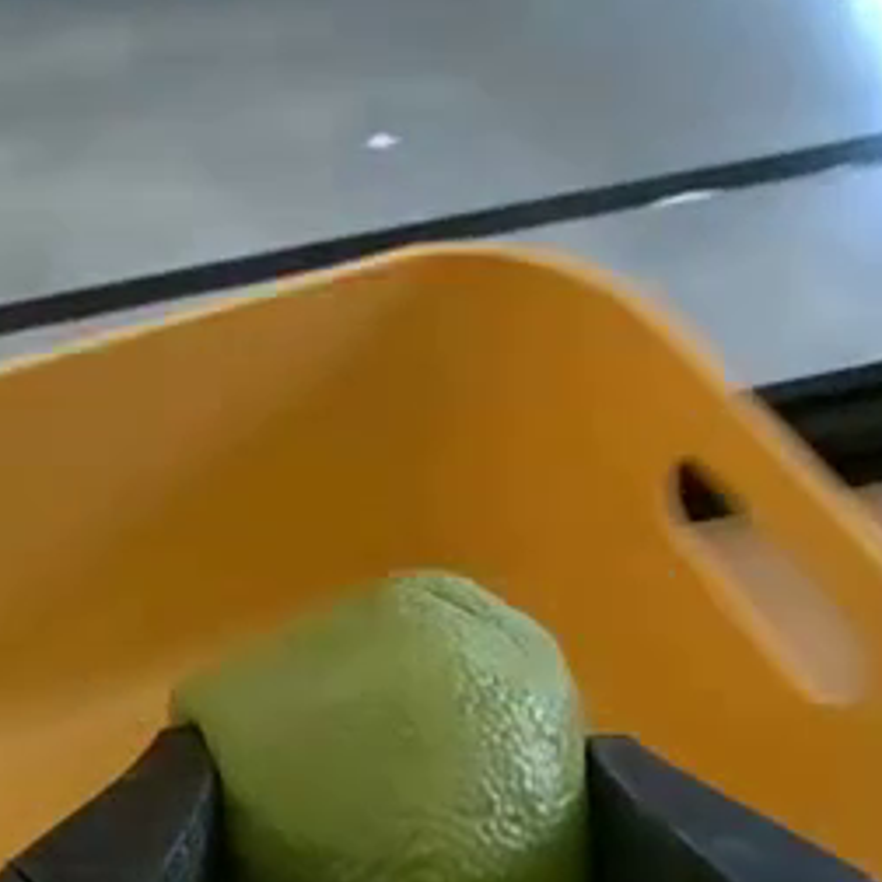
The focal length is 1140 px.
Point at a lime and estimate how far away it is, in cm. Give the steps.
Pixel: (390, 719)
Edge pixels: (227, 857), (583, 778)
Apparent span = √((583 − 227)² + (857 − 778)²) = 365 px
True span ≈ 3.1 cm
Distance from the camera = focal length × true span / apparent span = 1140 × 3.1 / 365 = 9.7 cm
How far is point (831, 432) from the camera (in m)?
0.254
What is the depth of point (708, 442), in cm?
17.0
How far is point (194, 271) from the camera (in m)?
1.701
